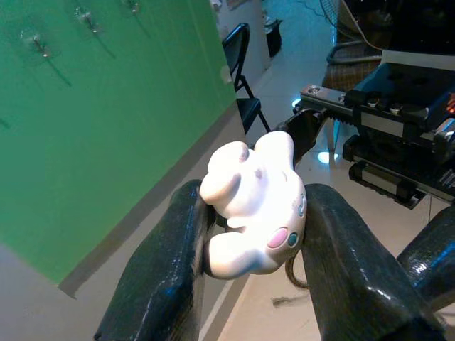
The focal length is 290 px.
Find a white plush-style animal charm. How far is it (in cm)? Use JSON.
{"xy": [253, 187], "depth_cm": 8.3}
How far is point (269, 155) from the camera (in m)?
0.100
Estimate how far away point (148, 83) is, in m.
0.553
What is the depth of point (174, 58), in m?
0.606
